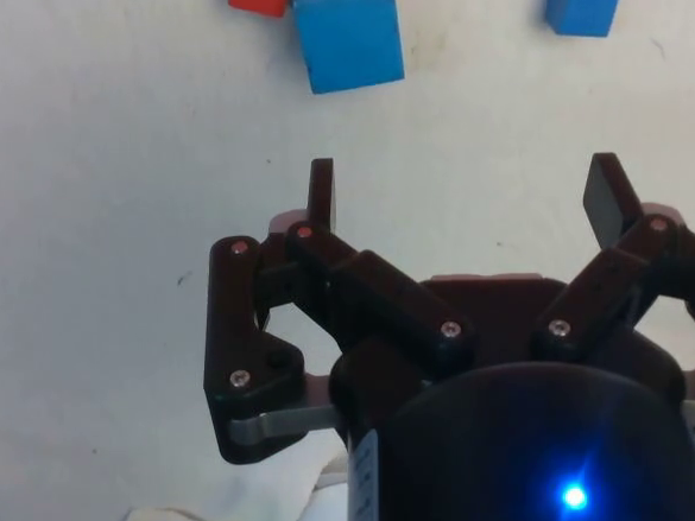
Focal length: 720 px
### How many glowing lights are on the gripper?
Just one

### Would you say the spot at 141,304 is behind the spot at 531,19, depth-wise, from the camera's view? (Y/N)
Y

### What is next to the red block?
A blue block is next to the red block.

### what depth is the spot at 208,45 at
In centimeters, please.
roughly 42.0 centimeters

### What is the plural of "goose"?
Geese

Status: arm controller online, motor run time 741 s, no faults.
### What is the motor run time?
The motor run time is 741 s.

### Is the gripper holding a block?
No, the gripper's jaws are empty.

